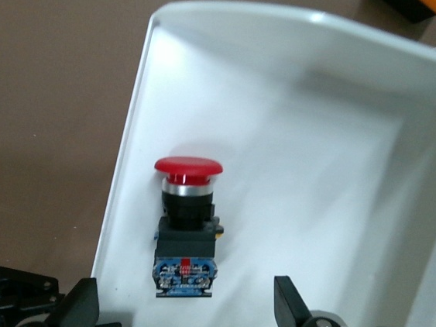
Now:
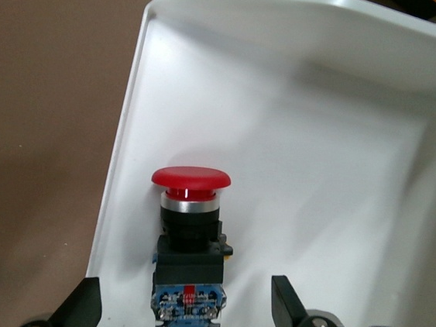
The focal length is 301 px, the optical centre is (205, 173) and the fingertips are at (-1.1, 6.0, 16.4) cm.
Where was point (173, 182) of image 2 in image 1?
[173, 169]
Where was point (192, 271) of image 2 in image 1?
[188, 247]
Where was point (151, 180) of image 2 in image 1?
[154, 167]
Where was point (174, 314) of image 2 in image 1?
[172, 283]
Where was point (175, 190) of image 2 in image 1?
[174, 176]
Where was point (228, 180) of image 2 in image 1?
[221, 168]
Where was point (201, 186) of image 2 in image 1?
[197, 172]
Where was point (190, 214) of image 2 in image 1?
[187, 197]
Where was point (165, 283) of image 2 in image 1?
[164, 256]
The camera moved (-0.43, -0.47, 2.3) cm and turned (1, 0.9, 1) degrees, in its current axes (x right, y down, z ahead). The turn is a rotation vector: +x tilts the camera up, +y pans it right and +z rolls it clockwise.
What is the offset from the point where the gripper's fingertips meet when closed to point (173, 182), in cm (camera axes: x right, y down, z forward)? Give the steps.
Same point in image 1: (173, 169)
Lens distortion: small
With the camera's turn undone = (173, 169) rotated by (-1, -0.9, -1) degrees = (168, 175)
Disparity in y = 175 - 182 = -7 px, too small to triangulate
Depth by eye ≈ 15.5 cm
Right of the camera = (x - centre x) * depth / focal length = (173 - 205) * 15.5 / 301 = -1.6 cm
Down from the camera = (y - centre y) * depth / focal length = (182 - 173) * 15.5 / 301 = 0.5 cm
Offset = (right, down, depth) - fingertips = (-1.6, 0.5, 15.5) - (-1.1, 6.0, 16.4) = (-0.5, -5.5, -0.9) cm
Between the fingers? no
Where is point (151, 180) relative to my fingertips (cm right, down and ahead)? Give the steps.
Same point in image 1: (154, 167)
Lens distortion: small
With the camera's turn undone = (154, 167) rotated by (-1, -0.9, -1) degrees = (149, 173)
Disparity in y = 173 - 180 = -7 px, too small to triangulate
Depth by eye ≈ 16.4 cm
Right of the camera = (x - centre x) * depth / focal length = (151 - 205) * 16.4 / 301 = -2.9 cm
Down from the camera = (y - centre y) * depth / focal length = (180 - 173) * 16.4 / 301 = 0.4 cm
Offset = (right, down, depth) - fingertips = (-2.9, 0.4, 16.4) - (-1.1, 6.0, 16.4) = (-1.8, -5.6, 0.0) cm
Between the fingers? no
